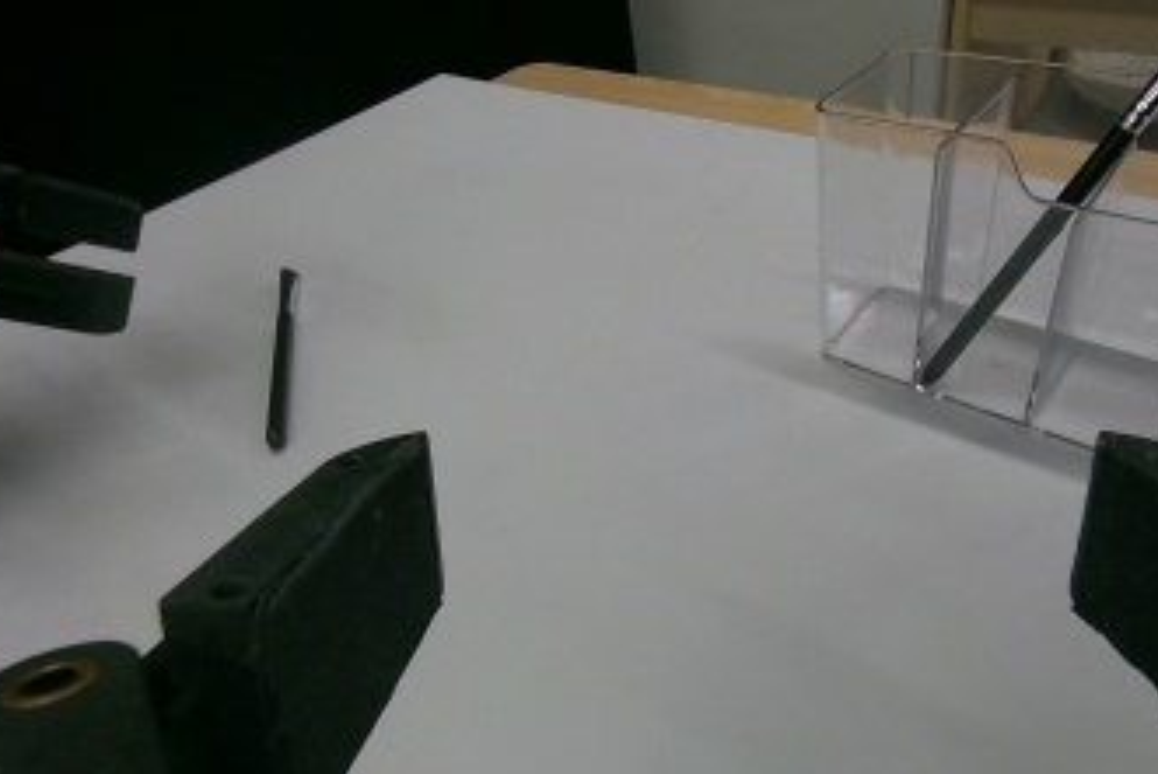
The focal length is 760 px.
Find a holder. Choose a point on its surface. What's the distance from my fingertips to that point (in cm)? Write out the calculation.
Where the fingertips would meet: at (747, 465), depth ≈ 11.2 cm
Holder: at (914, 215), depth ≈ 24.1 cm
Forward = object depth − fingertip depth = 24.1 − 11.2 = 12.9 cm
Right of the fingertips ≈ 6.4 cm
Down from the fingertips ≈ -7.2 cm
Total distance = √(forward² + right² + down²) = √(12.9² + 6.4² + (-7.2)²) = 16.1 cm
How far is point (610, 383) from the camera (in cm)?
31.4
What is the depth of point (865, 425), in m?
0.279
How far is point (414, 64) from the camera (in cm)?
147.0
